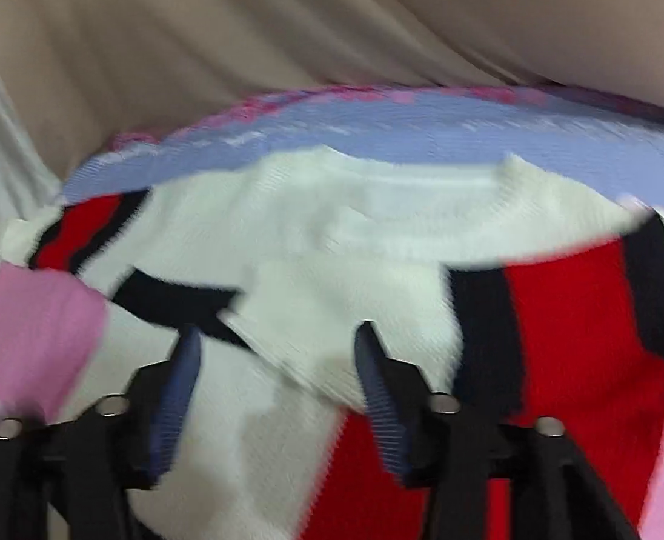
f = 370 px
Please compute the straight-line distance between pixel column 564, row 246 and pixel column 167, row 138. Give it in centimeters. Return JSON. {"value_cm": 56.3}
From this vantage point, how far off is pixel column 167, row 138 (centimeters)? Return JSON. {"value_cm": 53.5}
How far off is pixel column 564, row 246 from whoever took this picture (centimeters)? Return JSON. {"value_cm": 24.9}
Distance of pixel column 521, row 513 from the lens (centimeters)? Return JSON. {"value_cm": 6.4}
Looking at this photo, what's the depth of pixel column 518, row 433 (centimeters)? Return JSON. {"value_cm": 7.7}
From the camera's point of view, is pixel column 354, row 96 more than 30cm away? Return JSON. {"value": true}
